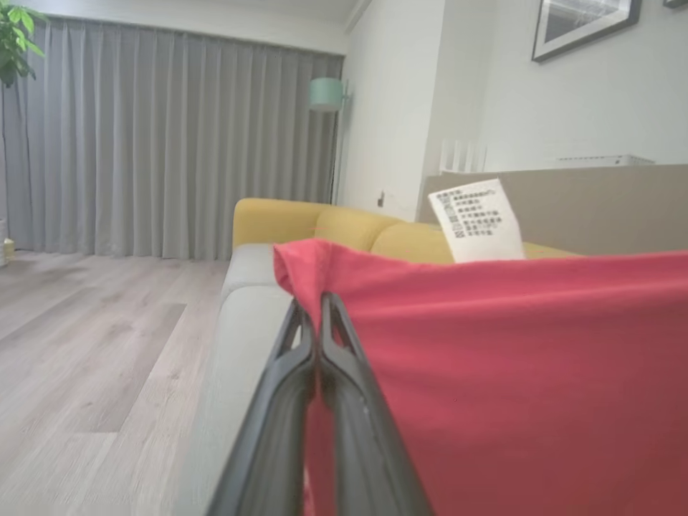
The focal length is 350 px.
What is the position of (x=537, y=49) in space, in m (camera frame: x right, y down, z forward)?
(0.761, -0.820, 1.446)

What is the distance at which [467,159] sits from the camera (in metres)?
1.775

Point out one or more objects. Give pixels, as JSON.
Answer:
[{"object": "garment", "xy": [536, 372]}, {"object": "white care label", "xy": [478, 220]}]

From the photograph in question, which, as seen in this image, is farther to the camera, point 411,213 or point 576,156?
point 411,213

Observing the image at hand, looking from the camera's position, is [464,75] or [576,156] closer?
[576,156]

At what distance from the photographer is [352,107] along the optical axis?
10.164 feet

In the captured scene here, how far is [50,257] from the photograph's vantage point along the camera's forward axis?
9.427 feet

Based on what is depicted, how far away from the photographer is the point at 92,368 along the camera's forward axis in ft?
4.215

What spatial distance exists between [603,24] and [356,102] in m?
2.059

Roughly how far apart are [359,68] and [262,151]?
3.835 feet

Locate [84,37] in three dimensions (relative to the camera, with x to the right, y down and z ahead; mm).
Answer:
(-2286, -1958, 2891)

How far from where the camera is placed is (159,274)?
2763mm

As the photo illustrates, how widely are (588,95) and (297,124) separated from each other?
2.720 metres

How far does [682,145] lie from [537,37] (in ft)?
2.523

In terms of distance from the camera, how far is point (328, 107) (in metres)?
3.021

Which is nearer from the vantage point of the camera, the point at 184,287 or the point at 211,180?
the point at 184,287

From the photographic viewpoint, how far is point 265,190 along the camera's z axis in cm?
353.8

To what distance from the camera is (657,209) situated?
773 millimetres
